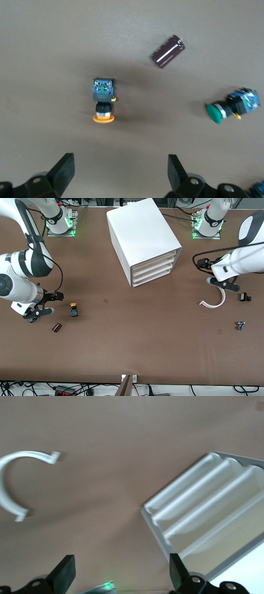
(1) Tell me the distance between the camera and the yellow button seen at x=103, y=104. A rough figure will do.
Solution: 0.29 metres
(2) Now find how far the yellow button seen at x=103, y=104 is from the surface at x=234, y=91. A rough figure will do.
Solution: 0.24 metres
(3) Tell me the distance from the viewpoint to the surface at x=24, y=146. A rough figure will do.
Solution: 0.35 metres
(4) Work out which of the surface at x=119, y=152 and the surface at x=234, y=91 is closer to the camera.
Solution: The surface at x=234, y=91
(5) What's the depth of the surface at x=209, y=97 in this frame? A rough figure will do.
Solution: 0.30 metres
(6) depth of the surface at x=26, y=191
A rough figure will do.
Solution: 0.10 metres
